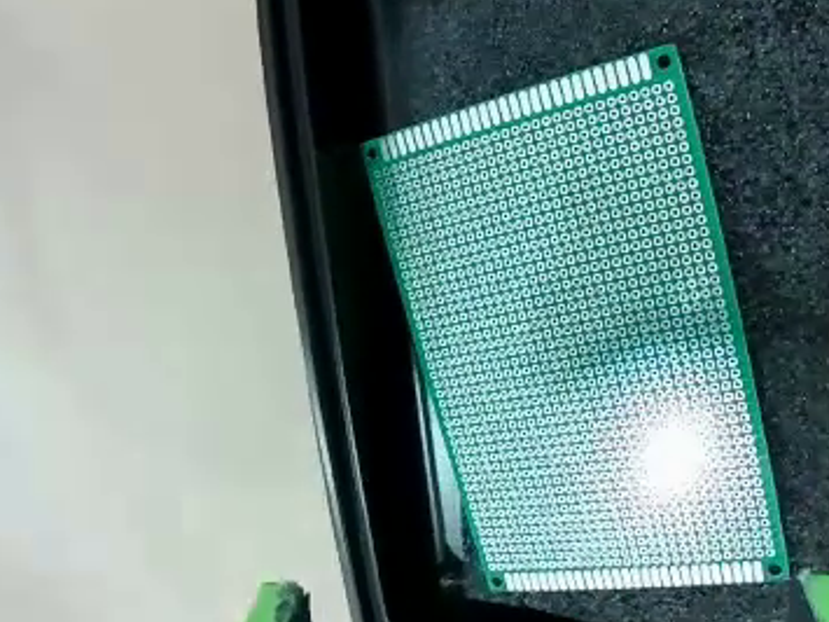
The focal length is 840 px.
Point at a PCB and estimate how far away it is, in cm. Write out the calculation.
Pixel: (577, 330)
Endpoints: (518, 93), (640, 588)
Size in the image = √((640 − 518)² + (588 − 93)²) = 510 px
Physical size ≈ 12.1 cm
Depth = focal length × physical size / size in the image = 840 × 12.1 / 510 = 19.9 cm
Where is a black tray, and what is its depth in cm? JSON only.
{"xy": [304, 253], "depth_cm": 18.7}
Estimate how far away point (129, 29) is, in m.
0.222
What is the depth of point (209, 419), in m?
0.255
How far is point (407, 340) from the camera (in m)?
0.212
